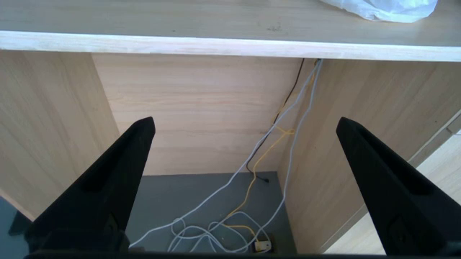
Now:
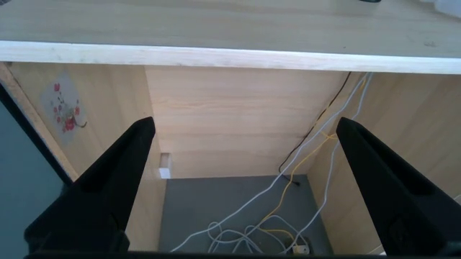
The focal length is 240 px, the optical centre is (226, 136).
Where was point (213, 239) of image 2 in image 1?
[175, 235]
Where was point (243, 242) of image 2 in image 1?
[206, 237]
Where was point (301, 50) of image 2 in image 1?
[125, 36]
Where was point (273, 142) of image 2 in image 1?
[236, 138]
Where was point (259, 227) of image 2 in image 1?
[223, 223]
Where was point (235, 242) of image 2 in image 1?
[197, 238]
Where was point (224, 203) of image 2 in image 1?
[190, 199]
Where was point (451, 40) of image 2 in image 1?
[290, 27]
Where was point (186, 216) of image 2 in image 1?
[151, 211]
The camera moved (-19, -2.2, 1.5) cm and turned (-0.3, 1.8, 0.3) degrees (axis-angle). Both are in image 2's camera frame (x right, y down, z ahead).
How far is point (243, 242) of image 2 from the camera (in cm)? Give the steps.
Match in image 1: (206, 237)
Lens distortion: small
With the camera's turn undone = (206, 237) rotated by (0.3, -1.8, -0.3) degrees = (199, 236)
Parallax in x = 199 - 243 = -44 px
Pixels from centre = 199 - 226 = -27 px
Depth = (focal length · move right - pixels from centre · move ahead) / parallax = (240 · (-19) - (-27) · 1.5) / (-44) = (-4560 - (-40.5)) / (-44) = -4519.5 / (-44) = 102.7 cm
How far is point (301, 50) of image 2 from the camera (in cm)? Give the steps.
Match in image 1: (125, 36)
Lens distortion: small
With the camera's turn undone = (125, 36) rotated by (0.3, -1.8, -0.3) degrees = (115, 34)
Parallax in x = 115 - 301 = -186 px
Pixels from centre = 115 - 226 = -111 px
Depth = (focal length · move right - pixels from centre · move ahead) / parallax = (240 · (-19) - (-111) · 1.5) / (-186) = (-4560 - (-166.5)) / (-186) = -4393.5 / (-186) = 23.6 cm
